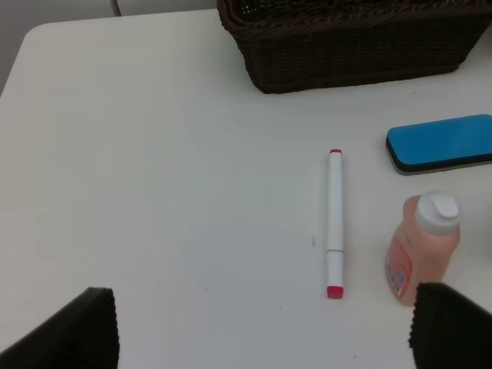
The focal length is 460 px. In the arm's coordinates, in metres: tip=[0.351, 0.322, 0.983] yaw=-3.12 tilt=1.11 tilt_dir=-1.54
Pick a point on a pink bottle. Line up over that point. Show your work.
Pink bottle: pixel (423, 249)
Going straight down, the gripper lands: below the picture
Gap right in the picture ≈ 0.106 m
Gap up in the picture ≈ 0.111 m
Picture right, in the arm's axes = (cos(yaw), sin(yaw)) = (cos(-3.12), sin(-3.12)) = (-1.000, -0.022)
Picture up, in the arm's axes = (-sin(yaw), cos(yaw)) = (0.022, -1.000)
Move = gap right × picture right + gap up × picture up = 0.106 × (-1.000, -0.022) + 0.111 × (0.022, -1.000) = (-0.104, -0.113) m
Target = tip + move = (0.351, 0.322) + (-0.104, -0.113) = (0.247, 0.209) m
Distance to move = √((-0.104)² + (-0.113)²) = 0.154 m
Lined up before the move (within 0.02 m)? 0.154 ≥ 0.02, so no
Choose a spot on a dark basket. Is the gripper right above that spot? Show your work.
Dark basket: pixel (354, 46)
Going straight down, the gripper lands: below the picture
Gap right in the picture ≈ 0.099 m
Gap up in the picture ≈ 0.357 m
Picture right, in the arm's axes = (cos(yaw), sin(yaw)) = (cos(-3.12), sin(-3.12)) = (-1.000, -0.022)
Picture up, in the arm's axes = (-sin(yaw), cos(yaw)) = (0.022, -1.000)
Move = gap right × picture right + gap up × picture up = 0.099 × (-1.000, -0.022) + 0.357 × (0.022, -1.000) = (-0.091, -0.359) m
Target = tip + move = (0.351, 0.322) + (-0.091, -0.359) = (0.260, -0.037) m
Distance to move = √((-0.091)² + (-0.359)²) = 0.370 m
Lined up (within 0.02 m)? 0.370 ≥ 0.02, so no
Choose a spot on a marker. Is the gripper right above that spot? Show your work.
Marker: pixel (336, 223)
Going straight down, the gripper lands: below the picture
Gap right in the picture ≈ 0.067 m
Gap up in the picture ≈ 0.183 m
Picture right, in the arm's axes = (cos(yaw), sin(yaw)) = (cos(-3.12), sin(-3.12)) = (-1.000, -0.022)
Picture up, in the arm's axes = (-sin(yaw), cos(yaw)) = (0.022, -1.000)
Move = gap right × picture right + gap up × picture up = 0.067 × (-1.000, -0.022) + 0.183 × (0.022, -1.000) = (-0.063, -0.184) m
Target = tip + move = (0.351, 0.322) + (-0.063, -0.184) = (0.288, 0.138) m
Distance to move = √((-0.063)² + (-0.184)²) = 0.194 m
Lined up (within 0.02 m)? 0.194 ≥ 0.02, so no
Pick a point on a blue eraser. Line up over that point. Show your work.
Blue eraser: pixel (442, 143)
Going straight down, the gripper lands: below the picture
Gap right in the picture ≈ 0.179 m
Gap up in the picture ≈ 0.269 m
Picture right, in the arm's axes = (cos(yaw), sin(yaw)) = (cos(-3.12), sin(-3.12)) = (-1.000, -0.022)
Picture up, in the arm's axes = (-sin(yaw), cos(yaw)) = (0.022, -1.000)
Move = gap right × picture right + gap up × picture up = 0.179 × (-1.000, -0.022) + 0.269 × (0.022, -1.000) = (-0.173, -0.273) m
Target = tip + move = (0.351, 0.322) + (-0.173, -0.273) = (0.178, 0.049) m
Distance to move = √((-0.173)² + (-0.273)²) = 0.323 m
Lined up before the move (within 0.02 m)? 0.323 ≥ 0.02, so no
